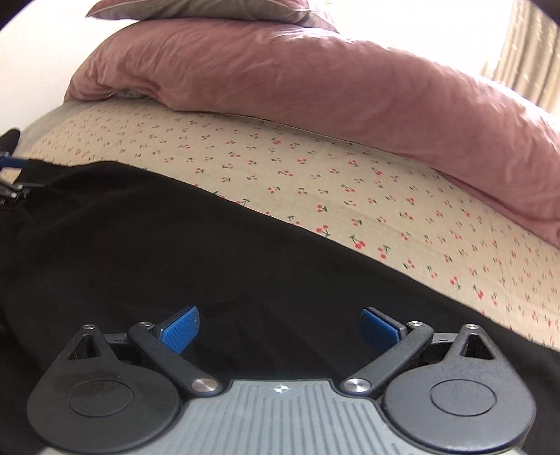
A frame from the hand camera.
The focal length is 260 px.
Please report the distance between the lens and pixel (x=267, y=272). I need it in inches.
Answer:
8.5 inches
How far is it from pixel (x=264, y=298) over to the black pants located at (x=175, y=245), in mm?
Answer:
96 millimetres
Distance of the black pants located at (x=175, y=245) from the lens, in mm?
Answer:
224 millimetres
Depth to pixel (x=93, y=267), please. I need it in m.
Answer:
0.191 metres
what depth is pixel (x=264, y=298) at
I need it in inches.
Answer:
7.9 inches
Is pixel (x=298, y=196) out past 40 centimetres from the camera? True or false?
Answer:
false
